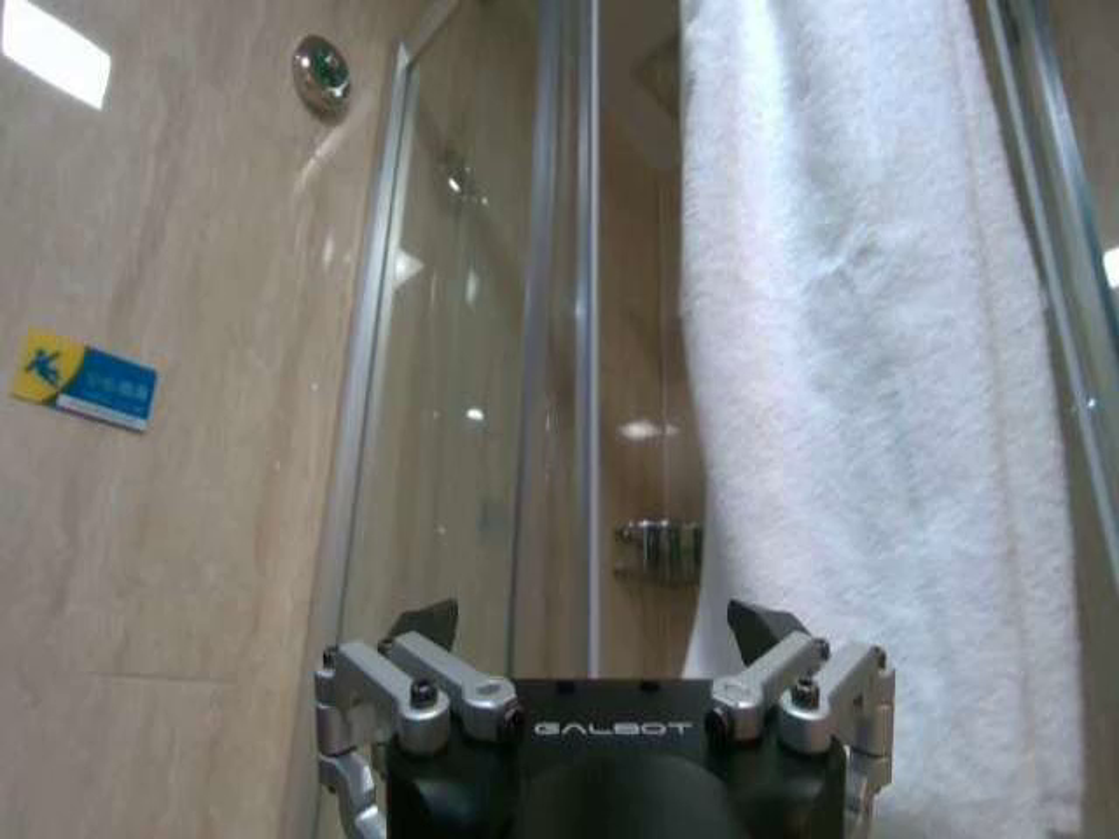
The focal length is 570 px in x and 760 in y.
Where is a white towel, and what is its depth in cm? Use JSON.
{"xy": [857, 387], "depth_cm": 42.3}
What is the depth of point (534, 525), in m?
0.567
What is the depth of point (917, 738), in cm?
33.6
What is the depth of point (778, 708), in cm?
12.9
